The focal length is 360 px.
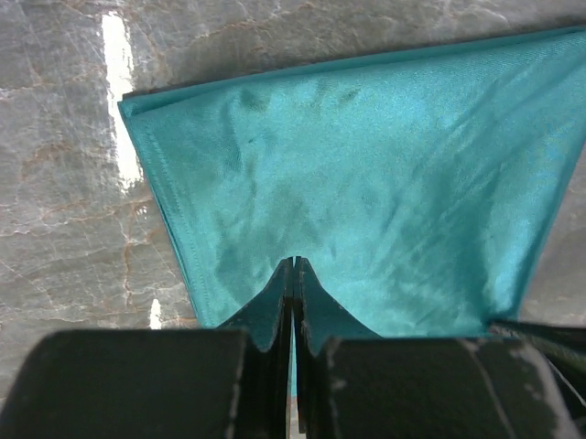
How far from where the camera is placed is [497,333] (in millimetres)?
291

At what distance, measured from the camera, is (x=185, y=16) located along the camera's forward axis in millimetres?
138

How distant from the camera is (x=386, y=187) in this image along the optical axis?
207 millimetres

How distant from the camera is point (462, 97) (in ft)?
0.605

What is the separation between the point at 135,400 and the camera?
0.030 metres

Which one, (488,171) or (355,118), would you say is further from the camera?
(488,171)

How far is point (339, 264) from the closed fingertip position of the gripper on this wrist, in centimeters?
8.6

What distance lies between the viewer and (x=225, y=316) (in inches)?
8.93

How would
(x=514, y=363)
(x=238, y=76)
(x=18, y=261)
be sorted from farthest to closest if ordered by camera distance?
(x=18, y=261) → (x=238, y=76) → (x=514, y=363)

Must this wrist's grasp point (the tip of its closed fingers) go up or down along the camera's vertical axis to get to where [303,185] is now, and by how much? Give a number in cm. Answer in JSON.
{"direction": "up", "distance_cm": 3.8}

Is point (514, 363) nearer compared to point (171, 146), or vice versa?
point (514, 363)

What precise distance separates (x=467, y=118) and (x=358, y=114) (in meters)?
0.063

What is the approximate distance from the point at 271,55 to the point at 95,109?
0.252ft

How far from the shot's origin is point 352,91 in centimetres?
16.9

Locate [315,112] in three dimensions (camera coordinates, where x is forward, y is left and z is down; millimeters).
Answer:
(170, -8, -51)

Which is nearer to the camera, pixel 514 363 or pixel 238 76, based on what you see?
pixel 514 363

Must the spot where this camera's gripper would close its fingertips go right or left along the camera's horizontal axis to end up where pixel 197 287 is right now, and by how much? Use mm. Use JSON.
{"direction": "left", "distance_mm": 57}

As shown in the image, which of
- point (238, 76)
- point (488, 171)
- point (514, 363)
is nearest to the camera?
point (514, 363)

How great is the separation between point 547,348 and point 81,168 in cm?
31.5

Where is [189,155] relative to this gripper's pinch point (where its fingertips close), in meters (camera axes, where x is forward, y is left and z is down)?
(0.017, 0.049, -0.049)

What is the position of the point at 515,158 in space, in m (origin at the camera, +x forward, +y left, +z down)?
(0.216, -0.132, -0.038)

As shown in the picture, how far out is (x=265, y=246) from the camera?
20.5cm

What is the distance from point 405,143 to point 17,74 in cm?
17.5

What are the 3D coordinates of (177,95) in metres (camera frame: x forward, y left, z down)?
(0.151, 0.051, -0.053)

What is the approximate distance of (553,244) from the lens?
273 millimetres

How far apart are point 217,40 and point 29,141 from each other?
0.291ft

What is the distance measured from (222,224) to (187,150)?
0.147 feet
